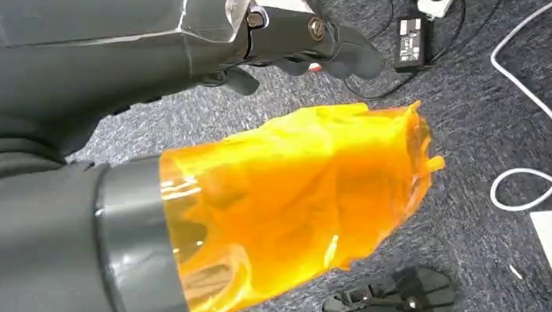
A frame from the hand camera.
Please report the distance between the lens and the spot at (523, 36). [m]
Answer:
About 0.563 meters.
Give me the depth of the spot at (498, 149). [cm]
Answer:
About 55.2 centimeters from the camera.
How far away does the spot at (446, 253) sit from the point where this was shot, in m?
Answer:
About 0.564 meters.
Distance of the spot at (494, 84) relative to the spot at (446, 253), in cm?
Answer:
My estimate is 31.7 centimeters.
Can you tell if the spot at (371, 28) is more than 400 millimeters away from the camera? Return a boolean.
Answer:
True
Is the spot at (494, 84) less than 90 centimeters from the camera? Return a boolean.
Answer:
True
